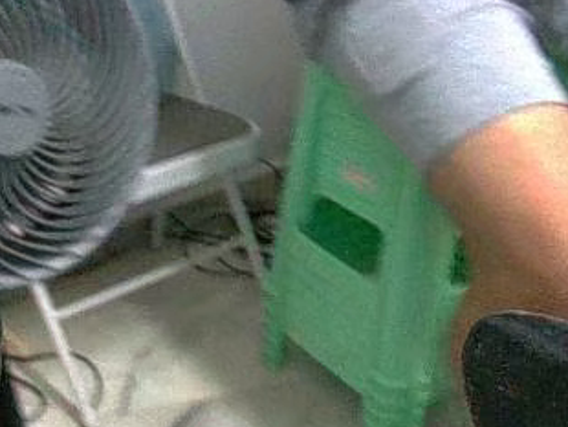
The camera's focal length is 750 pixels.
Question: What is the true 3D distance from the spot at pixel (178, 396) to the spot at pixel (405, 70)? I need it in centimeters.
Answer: about 66.2cm

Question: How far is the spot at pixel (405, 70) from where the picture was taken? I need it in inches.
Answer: about 31.1in

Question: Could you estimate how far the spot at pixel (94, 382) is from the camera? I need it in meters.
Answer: about 1.213m

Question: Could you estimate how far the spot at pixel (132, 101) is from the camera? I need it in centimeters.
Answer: about 57.8cm

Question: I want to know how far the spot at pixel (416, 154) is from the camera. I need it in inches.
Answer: about 31.4in

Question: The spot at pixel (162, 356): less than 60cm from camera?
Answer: nope

